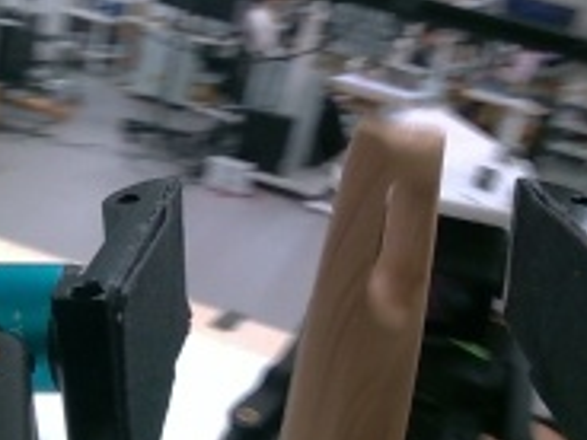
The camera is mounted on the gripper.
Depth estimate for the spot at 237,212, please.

About 11.0 feet.

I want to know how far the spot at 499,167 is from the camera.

About 0.6 feet.

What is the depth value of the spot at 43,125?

About 12.3 feet.

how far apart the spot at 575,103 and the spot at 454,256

About 16.6 feet.

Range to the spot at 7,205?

About 8.5 feet.

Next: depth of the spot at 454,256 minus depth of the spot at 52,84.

About -12.1 feet.

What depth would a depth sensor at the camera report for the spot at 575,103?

About 15.8 feet.

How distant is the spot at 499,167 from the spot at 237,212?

About 10.4 feet.

